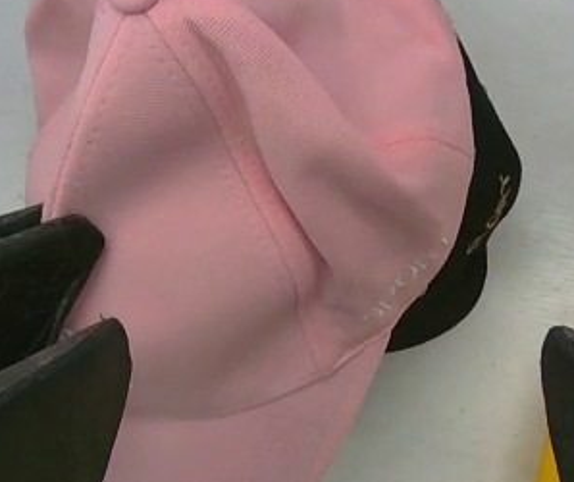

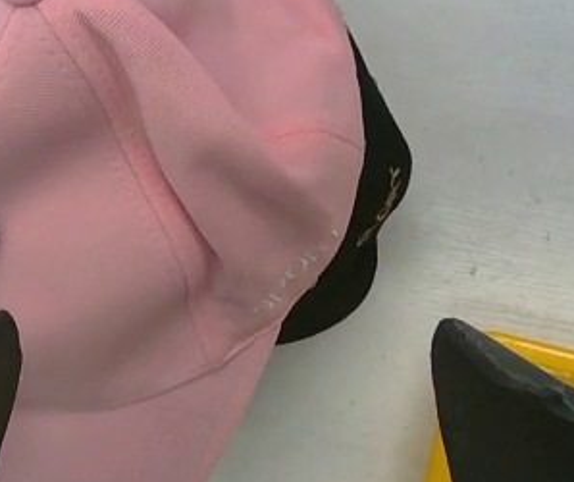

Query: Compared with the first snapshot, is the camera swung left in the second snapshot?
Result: no
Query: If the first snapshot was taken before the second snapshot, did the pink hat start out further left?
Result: no
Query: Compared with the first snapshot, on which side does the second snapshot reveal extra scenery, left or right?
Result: right
